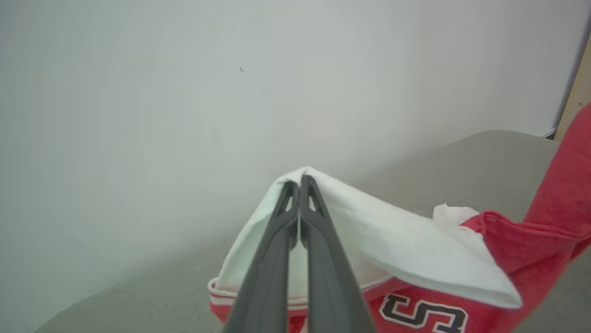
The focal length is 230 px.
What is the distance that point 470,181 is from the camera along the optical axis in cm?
41.2

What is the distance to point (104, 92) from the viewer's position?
327mm

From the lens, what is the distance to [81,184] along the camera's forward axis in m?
0.35

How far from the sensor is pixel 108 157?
358 mm

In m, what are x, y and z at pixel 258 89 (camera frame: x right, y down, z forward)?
(-0.071, -0.167, 0.419)

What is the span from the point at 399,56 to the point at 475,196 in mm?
344

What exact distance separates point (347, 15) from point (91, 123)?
0.49m

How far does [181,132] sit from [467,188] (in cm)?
52.3

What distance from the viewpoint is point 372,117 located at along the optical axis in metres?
0.54

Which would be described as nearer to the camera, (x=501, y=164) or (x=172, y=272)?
(x=172, y=272)

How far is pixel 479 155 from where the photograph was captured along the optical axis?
51.2cm

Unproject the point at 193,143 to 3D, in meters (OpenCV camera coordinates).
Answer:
(-0.188, -0.063, 0.406)

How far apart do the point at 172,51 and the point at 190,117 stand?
0.10 metres

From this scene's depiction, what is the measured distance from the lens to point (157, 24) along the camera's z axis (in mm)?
324

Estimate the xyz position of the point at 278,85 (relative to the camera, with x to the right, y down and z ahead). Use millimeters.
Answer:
(-35, -178, 430)

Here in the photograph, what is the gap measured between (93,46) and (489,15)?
845mm

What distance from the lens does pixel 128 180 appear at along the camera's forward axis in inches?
15.01

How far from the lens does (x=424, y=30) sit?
491 mm

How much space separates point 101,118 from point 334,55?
428mm

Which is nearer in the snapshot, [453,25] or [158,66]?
[158,66]

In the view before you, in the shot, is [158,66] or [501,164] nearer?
[158,66]
